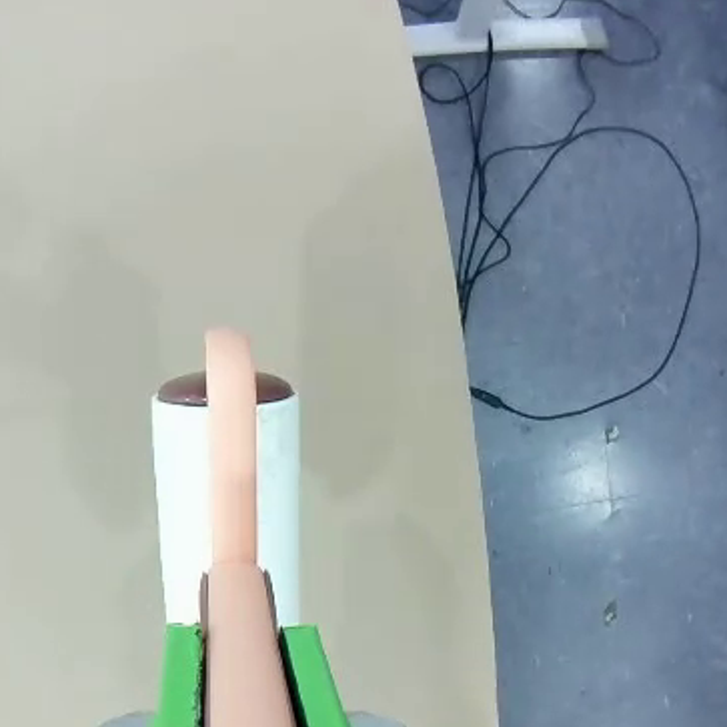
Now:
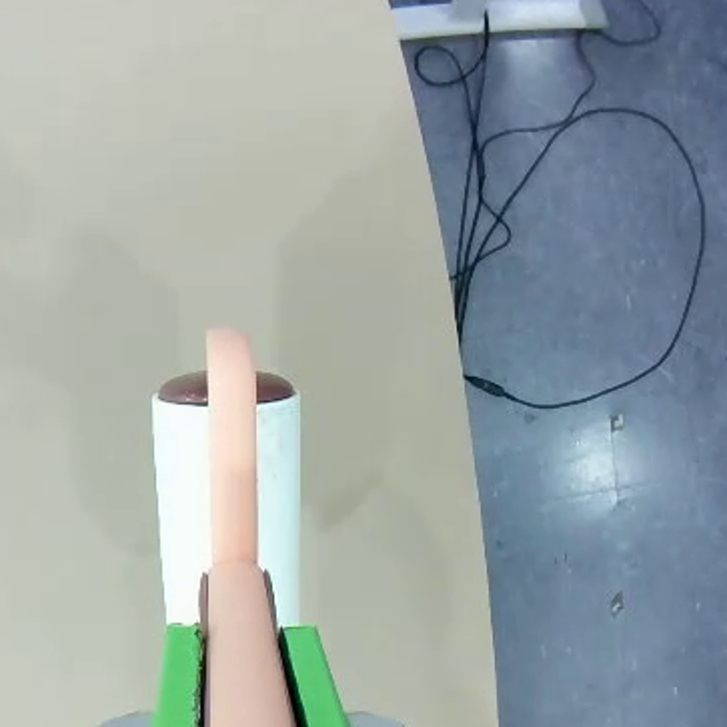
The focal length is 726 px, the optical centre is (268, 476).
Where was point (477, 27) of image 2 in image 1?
[481, 45]
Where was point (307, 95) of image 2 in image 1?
[323, 107]
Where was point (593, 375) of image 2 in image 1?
[589, 388]
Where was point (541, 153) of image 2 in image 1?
[541, 170]
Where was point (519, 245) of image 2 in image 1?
[518, 260]
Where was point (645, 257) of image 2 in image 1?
[641, 273]
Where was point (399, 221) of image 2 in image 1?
[406, 224]
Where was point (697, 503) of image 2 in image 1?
[690, 515]
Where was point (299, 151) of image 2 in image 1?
[315, 158]
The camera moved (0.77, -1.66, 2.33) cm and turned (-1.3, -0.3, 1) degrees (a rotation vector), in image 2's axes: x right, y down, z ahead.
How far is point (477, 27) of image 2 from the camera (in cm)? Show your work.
In image 1: (481, 45)
Lens distortion: too large to triangulate
Depth ≈ 96.8 cm
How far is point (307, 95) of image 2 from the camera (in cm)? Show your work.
In image 1: (323, 107)
Lens distortion: too large to triangulate
Depth ≈ 29.2 cm
